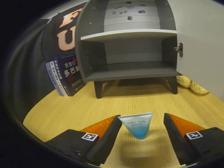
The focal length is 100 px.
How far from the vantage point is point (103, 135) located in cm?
9.2

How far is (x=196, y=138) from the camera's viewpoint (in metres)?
0.043

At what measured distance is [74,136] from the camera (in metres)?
0.078

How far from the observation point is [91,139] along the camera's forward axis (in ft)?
0.247

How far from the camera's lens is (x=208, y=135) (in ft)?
0.128

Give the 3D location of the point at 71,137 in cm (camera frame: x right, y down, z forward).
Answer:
(-4.5, 5.8, 7.4)

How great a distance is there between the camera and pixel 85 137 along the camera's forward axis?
0.259 feet

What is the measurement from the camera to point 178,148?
5.2cm

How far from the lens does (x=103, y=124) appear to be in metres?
0.121

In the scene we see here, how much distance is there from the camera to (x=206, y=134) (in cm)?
4.1
